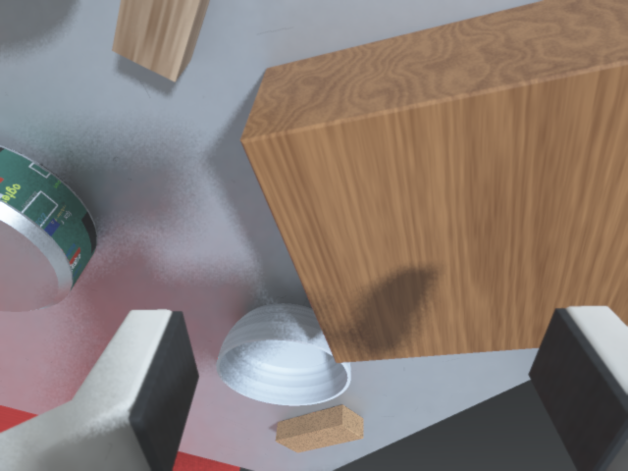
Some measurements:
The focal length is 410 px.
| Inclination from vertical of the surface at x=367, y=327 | 90° |
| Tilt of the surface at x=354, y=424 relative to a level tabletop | 90° |
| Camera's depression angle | 46° |
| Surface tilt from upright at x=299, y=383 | 13° |
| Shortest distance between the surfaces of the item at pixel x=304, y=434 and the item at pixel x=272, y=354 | 0.065 m |
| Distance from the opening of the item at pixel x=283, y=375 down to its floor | 0.023 m |
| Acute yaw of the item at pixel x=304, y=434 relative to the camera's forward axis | 48° |
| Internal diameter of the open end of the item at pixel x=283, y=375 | 0.076 m |
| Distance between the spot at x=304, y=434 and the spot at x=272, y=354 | 0.106 m |
